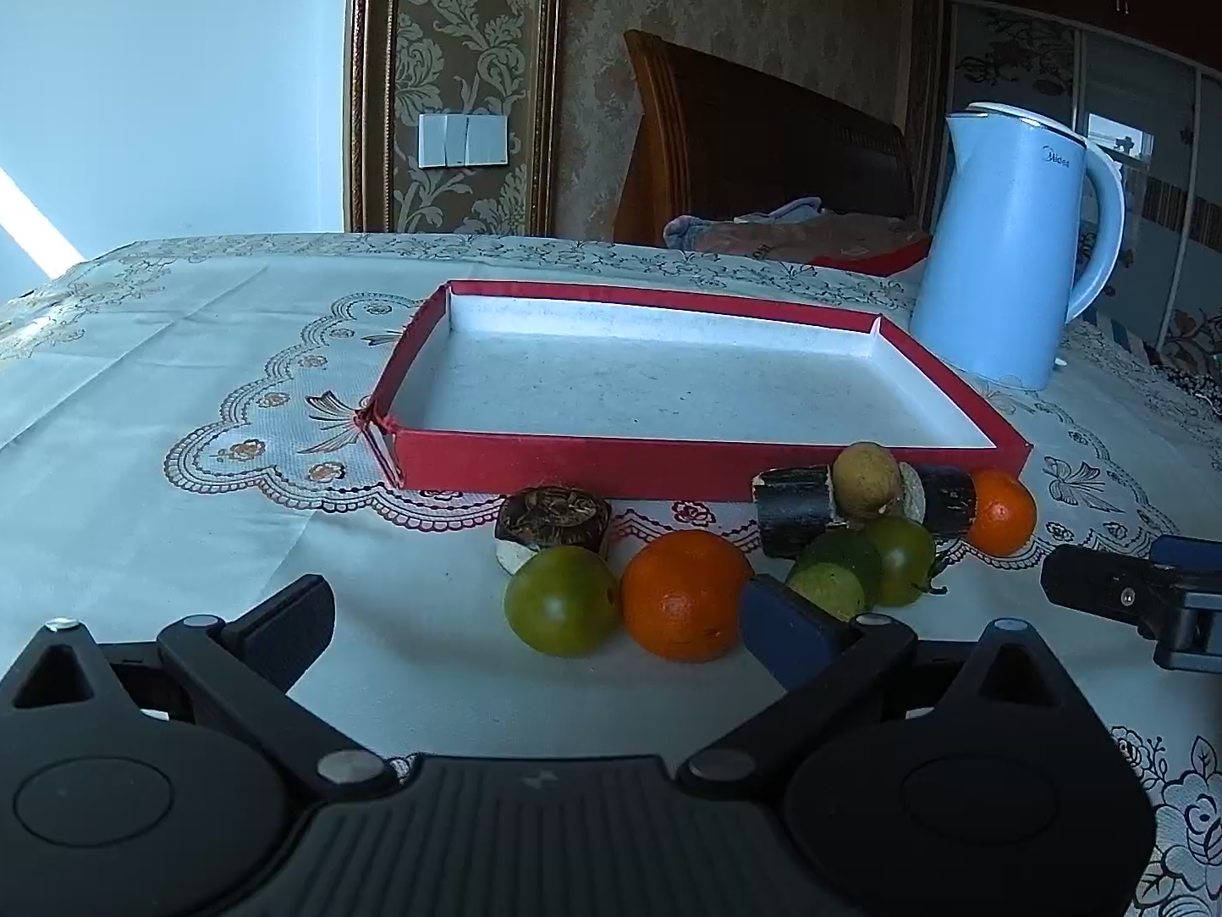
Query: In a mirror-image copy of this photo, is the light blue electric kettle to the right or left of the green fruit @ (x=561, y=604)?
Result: left
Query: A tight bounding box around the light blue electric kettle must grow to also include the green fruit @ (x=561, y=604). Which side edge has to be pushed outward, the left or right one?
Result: left
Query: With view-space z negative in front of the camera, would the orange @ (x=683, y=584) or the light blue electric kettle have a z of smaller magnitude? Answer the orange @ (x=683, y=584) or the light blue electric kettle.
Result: the orange
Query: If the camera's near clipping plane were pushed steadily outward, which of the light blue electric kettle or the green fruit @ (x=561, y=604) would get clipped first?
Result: the green fruit
